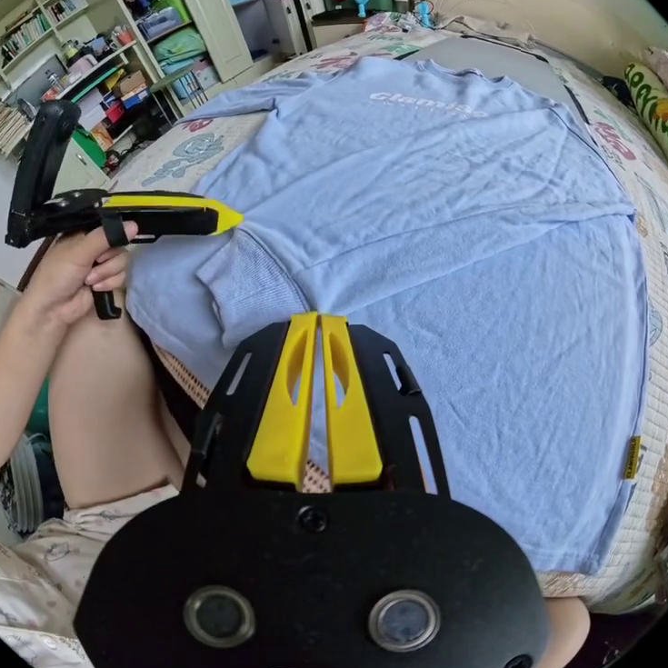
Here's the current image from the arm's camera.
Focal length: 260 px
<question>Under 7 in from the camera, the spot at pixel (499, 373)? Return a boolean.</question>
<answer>False</answer>
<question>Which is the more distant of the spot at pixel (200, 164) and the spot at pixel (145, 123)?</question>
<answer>The spot at pixel (145, 123).</answer>
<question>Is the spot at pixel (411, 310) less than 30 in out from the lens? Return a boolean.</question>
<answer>True</answer>
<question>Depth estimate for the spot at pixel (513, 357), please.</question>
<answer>Approx. 15.3 in.</answer>
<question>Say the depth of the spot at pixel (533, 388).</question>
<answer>Approx. 14.5 in.</answer>
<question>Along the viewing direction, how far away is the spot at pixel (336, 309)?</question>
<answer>Approx. 17.9 in.</answer>
